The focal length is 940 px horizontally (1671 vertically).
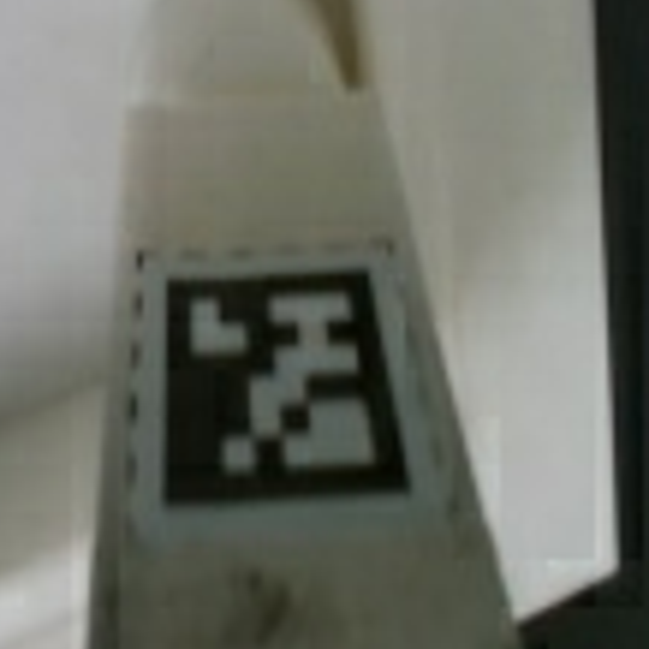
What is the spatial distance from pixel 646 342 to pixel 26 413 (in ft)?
0.345

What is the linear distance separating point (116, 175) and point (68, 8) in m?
0.016

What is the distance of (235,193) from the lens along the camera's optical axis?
97 millimetres

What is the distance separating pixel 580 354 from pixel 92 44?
7.5cm

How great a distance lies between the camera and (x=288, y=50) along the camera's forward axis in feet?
0.424

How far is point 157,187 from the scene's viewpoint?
97 mm

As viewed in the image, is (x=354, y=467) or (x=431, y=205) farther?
(x=431, y=205)

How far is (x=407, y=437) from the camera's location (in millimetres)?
78

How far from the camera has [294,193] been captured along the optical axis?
0.318 feet

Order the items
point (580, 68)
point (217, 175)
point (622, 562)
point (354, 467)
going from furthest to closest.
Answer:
point (622, 562)
point (580, 68)
point (217, 175)
point (354, 467)

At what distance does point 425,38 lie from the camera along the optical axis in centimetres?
11.9

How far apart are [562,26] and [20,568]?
0.281 ft

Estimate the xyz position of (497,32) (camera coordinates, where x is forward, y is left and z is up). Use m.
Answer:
(0.120, -0.022, 0.021)

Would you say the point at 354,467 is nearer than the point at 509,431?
Yes

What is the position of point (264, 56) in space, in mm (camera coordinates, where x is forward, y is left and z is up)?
(129, 8, 21)

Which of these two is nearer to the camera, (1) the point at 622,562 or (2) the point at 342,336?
(2) the point at 342,336

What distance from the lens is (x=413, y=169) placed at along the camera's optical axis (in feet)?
0.406

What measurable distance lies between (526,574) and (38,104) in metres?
0.084

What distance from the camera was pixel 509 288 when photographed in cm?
13.1

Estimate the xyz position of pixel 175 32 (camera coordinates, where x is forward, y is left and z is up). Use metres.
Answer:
(0.131, 0.021, 0.023)

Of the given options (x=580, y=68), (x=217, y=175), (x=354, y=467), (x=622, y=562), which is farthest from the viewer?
(x=622, y=562)

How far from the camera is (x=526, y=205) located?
12.8 centimetres
